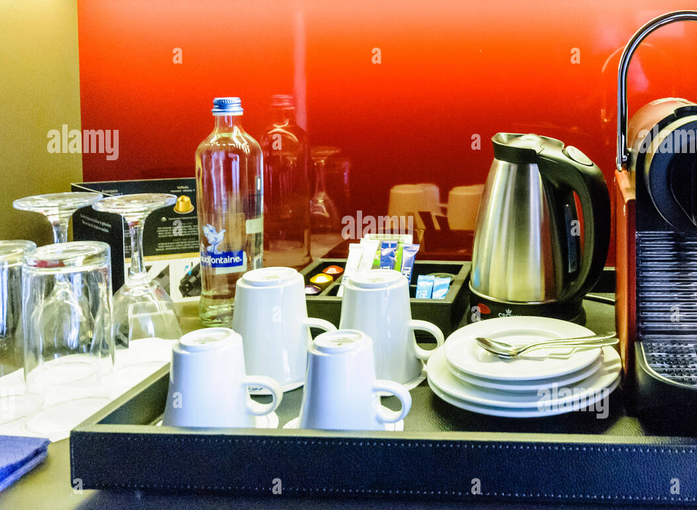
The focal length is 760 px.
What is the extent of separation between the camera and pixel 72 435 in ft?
2.41

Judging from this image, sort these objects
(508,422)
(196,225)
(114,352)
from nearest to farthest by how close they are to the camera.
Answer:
(508,422), (114,352), (196,225)

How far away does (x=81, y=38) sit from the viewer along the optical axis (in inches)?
59.4

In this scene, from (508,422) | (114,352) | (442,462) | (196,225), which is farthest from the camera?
(196,225)

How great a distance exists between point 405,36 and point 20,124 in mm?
703

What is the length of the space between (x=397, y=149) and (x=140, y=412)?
0.80 m

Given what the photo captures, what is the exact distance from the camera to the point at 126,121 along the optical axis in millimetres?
1514

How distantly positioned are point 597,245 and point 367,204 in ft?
1.81

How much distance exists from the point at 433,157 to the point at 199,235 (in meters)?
0.48

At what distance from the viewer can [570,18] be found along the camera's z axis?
4.50 feet

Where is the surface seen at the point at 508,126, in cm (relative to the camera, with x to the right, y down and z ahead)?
(30, -24, 142)

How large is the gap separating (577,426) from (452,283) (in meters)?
0.43

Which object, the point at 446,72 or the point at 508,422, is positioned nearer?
the point at 508,422

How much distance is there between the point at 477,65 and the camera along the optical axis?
4.62 ft

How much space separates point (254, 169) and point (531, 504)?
84 cm

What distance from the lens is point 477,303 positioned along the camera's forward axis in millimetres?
1155

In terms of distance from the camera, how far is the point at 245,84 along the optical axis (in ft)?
4.85

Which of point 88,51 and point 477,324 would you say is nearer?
point 477,324

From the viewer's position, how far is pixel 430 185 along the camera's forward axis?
145 cm

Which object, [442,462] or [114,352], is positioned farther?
[114,352]

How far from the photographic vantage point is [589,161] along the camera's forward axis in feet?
3.45

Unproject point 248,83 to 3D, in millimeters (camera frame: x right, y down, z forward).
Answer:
(-193, -333, 1476)

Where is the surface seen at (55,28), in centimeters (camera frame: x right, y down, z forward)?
(-55, -42, 143)
